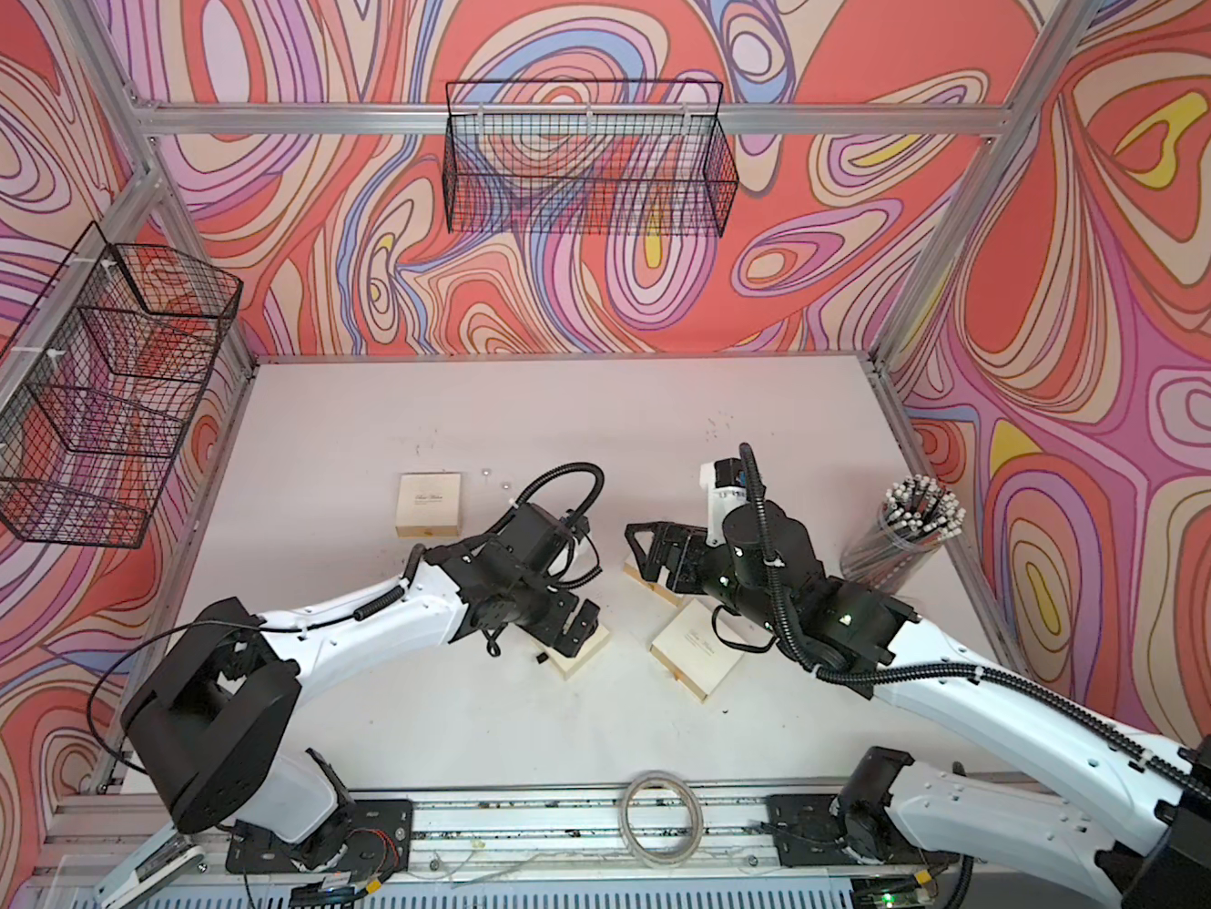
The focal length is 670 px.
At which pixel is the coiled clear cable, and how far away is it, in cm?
(685, 788), 76.2 cm
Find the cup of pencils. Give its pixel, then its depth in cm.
(912, 518), 80.6 cm
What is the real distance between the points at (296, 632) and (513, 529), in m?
0.252
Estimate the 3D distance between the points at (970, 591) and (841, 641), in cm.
55.5
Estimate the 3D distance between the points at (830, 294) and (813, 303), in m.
0.031
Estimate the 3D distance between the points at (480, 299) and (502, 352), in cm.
13.0
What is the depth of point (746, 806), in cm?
77.7
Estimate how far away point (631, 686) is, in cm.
85.5
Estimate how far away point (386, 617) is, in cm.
52.9
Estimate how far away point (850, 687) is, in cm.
55.7
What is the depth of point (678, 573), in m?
0.675
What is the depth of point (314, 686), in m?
0.464
